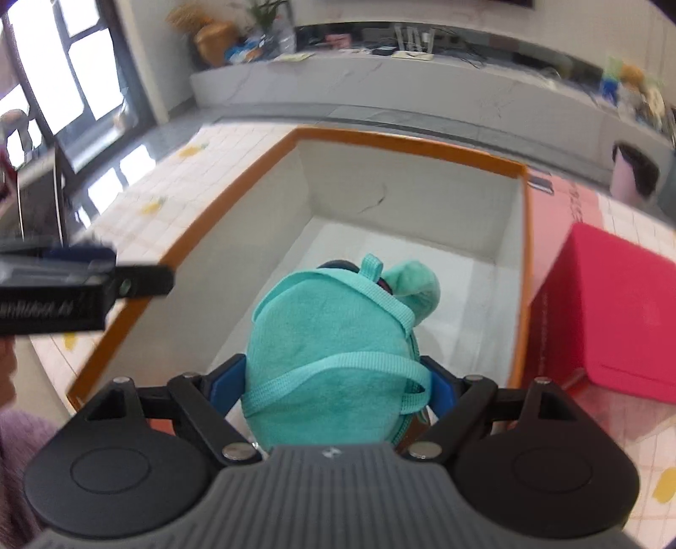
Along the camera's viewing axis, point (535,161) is 1.08 metres out.
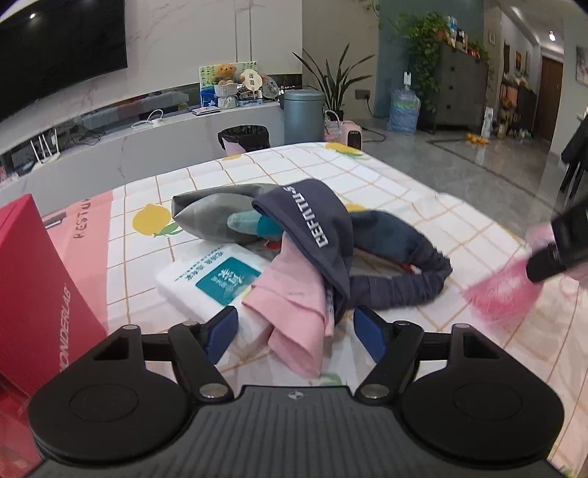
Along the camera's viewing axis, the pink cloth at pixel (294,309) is 0.15 metres out.
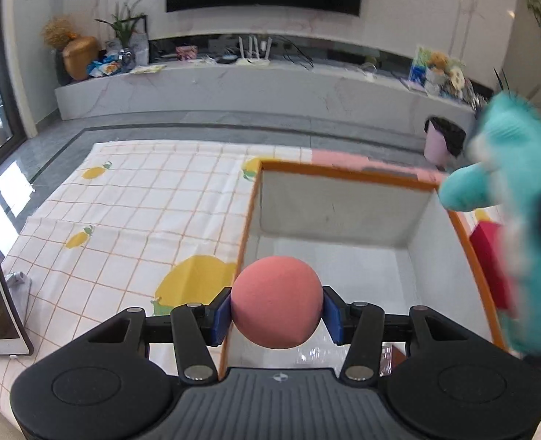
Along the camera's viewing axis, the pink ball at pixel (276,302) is 0.12 metres out.
